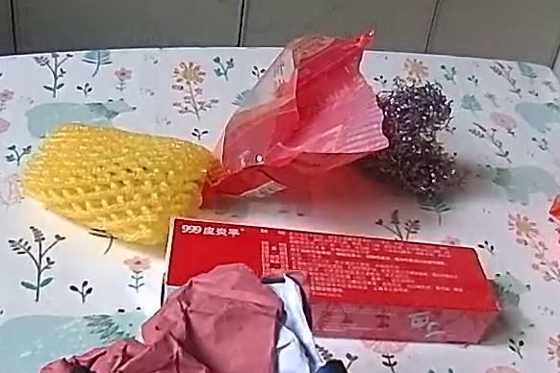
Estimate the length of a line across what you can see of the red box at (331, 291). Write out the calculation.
Actual size ≈ 4.3 cm
Edges: (327, 335), (338, 234)
Apparent size = √((338 - 327)² + (335 - 234)²) = 102 px
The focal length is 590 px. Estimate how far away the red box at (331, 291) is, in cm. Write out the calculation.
Depth = focal length · actual size / apparent size = 590 · 4.3 / 102 = 24.9 cm
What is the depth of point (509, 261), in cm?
28.3
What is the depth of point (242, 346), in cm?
12.3
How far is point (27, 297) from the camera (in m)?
0.236
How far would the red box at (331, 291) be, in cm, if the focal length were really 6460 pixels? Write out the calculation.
Depth = focal length · actual size / apparent size = 6460 · 4.3 / 102 = 272.3 cm
